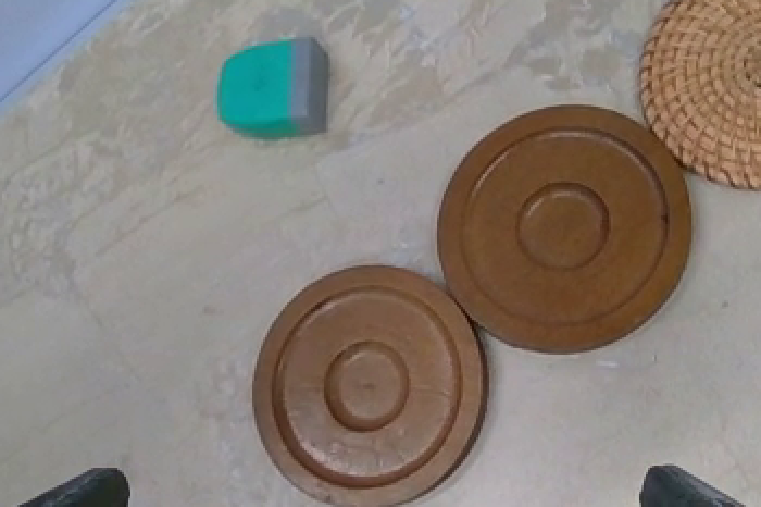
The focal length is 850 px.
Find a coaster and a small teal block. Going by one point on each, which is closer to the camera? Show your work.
Coaster: at (564, 227), depth: about 36.7 cm
Small teal block: at (275, 85), depth: about 40.8 cm
Depths: 36.7 < 40.8
Closer: coaster
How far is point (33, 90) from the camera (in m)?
0.483
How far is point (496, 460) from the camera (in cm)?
36.4
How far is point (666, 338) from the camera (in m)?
0.352
